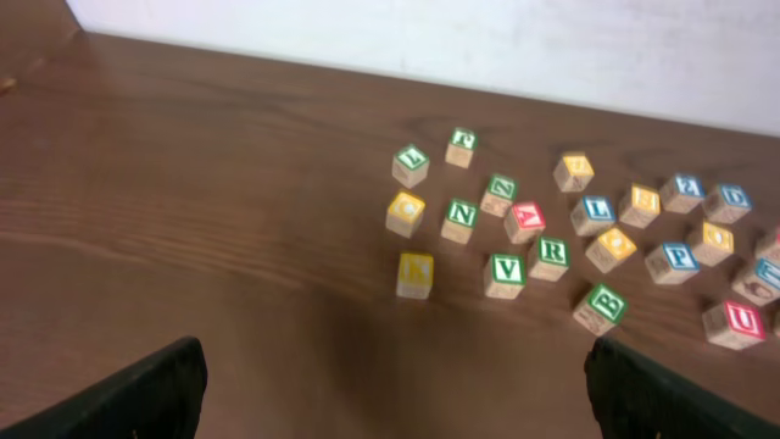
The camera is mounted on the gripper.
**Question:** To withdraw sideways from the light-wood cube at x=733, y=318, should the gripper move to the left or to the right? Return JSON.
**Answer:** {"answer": "left"}

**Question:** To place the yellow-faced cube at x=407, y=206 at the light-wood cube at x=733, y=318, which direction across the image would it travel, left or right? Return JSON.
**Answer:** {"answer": "right"}

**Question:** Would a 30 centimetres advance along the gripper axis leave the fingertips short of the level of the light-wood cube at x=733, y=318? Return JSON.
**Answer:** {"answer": false}

